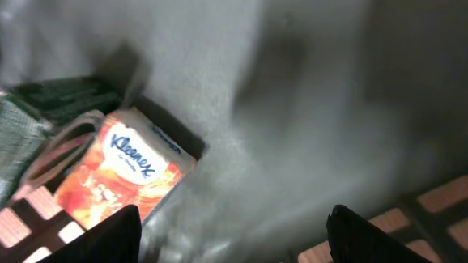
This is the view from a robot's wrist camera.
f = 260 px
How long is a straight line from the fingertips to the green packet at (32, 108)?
0.089 metres

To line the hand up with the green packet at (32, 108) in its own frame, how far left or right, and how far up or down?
0.079 metres left, 0.034 metres up

